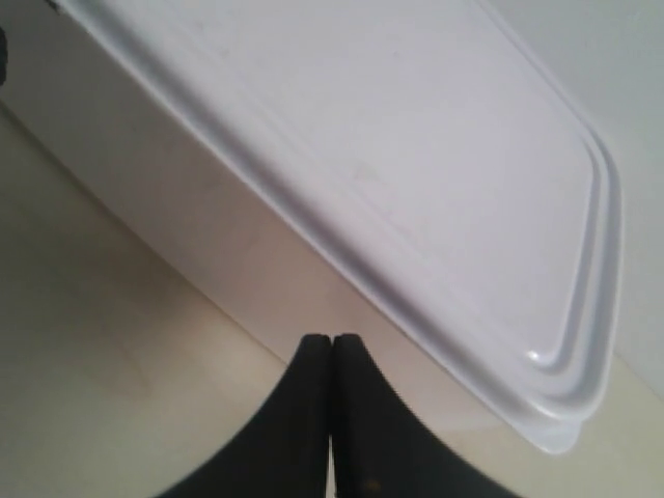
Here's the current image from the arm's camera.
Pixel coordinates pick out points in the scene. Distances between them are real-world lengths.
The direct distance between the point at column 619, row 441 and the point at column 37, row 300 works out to 24 centimetres.
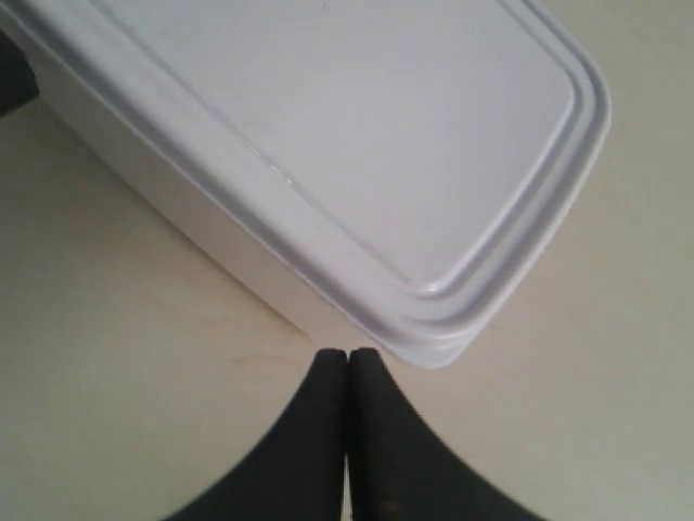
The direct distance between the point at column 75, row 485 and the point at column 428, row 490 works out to 13 centimetres.
